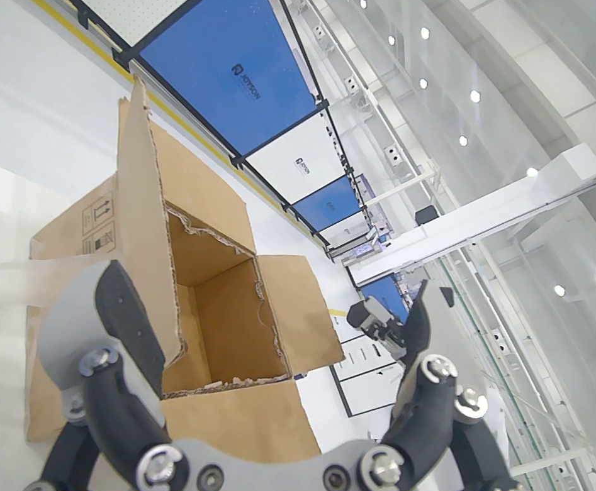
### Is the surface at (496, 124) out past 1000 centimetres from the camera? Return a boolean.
False

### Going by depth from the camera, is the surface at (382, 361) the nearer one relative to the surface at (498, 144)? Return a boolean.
True

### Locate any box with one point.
(230, 307)

